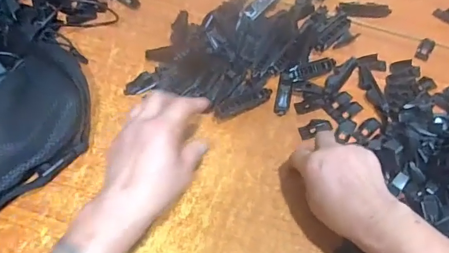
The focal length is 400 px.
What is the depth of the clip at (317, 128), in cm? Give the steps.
Opposite edges: (299, 134), (330, 121)
Actual size: about 4.2 cm
Apparent size = sqrt((330 - 299)^2 + (134 - 121)^2) = 34 px
Distance = focal length * actual size / apparent size = 400 * 4.2 / 34 = 49.4 cm
